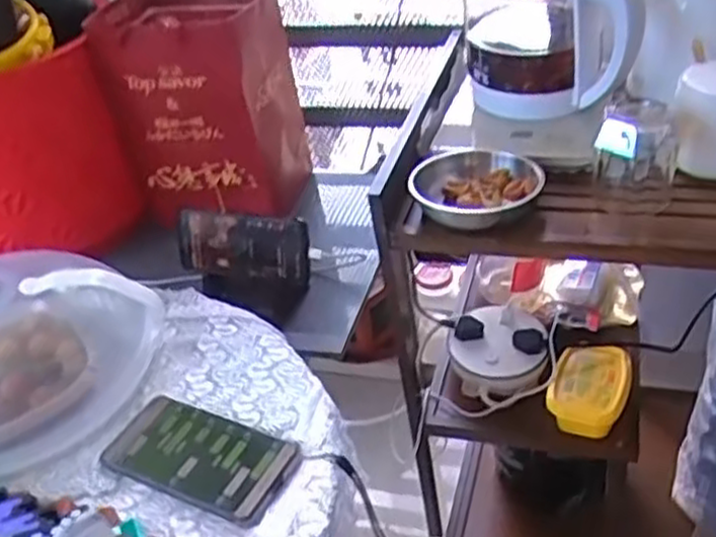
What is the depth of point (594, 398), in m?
0.785
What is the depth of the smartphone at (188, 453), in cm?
59.4
